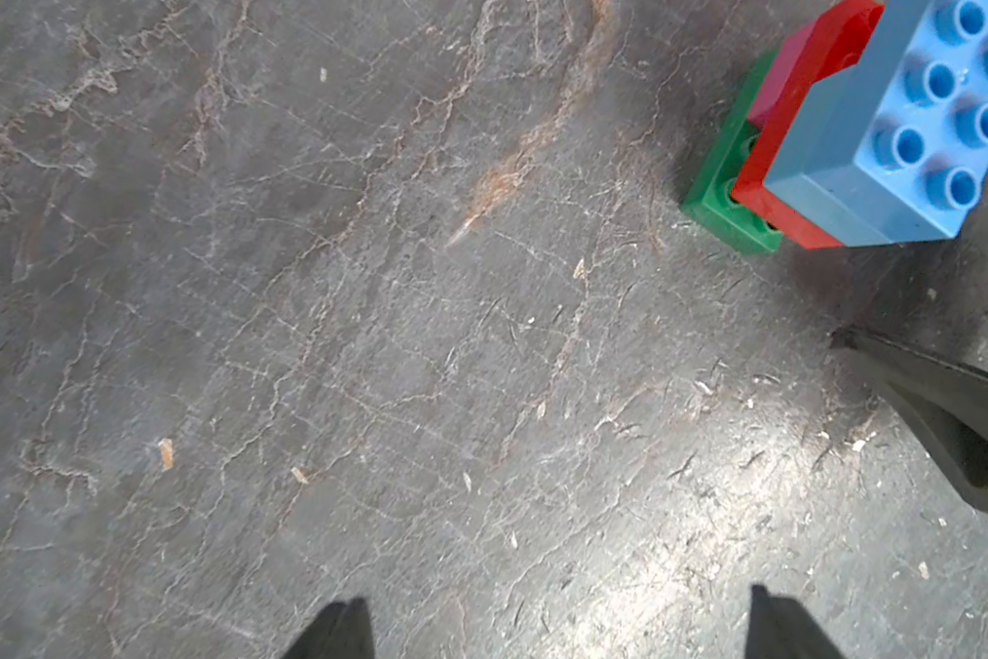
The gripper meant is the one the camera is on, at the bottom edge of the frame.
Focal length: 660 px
| offset from gripper axis to the short blue brick near (901, 128) | 7.7 centimetres to the right / 5.0 centimetres up |
| sideways move to the green brick near (712, 205) | 5.5 centimetres to the right |
| the green brick near (712, 205) camera range | 22.2 centimetres |
